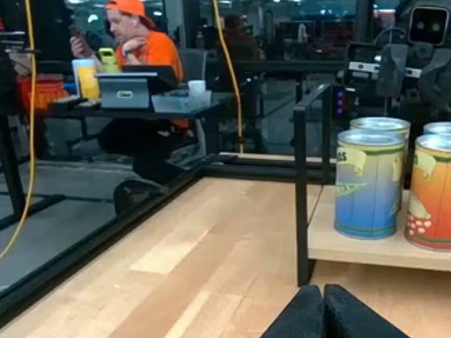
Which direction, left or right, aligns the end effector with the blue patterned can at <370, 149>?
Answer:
right
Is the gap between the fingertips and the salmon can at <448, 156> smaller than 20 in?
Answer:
yes
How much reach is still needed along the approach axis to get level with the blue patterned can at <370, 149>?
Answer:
323 mm
